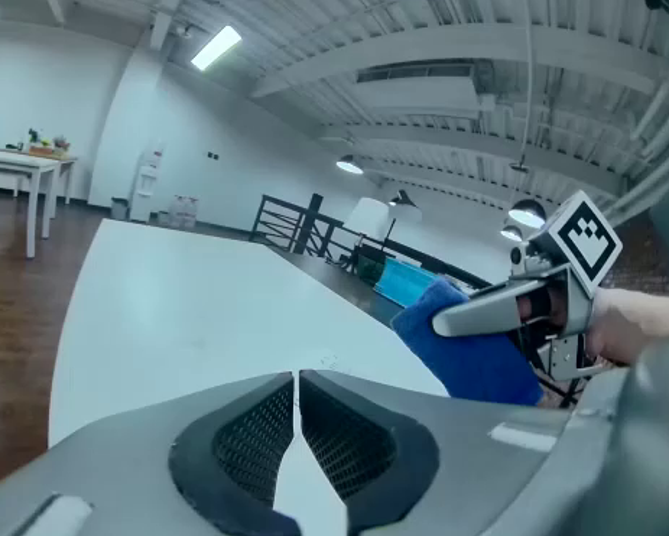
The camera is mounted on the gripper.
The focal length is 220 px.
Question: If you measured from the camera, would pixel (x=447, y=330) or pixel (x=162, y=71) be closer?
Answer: That's pixel (x=447, y=330).

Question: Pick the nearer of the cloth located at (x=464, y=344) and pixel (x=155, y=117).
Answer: The nearer one is the cloth located at (x=464, y=344).

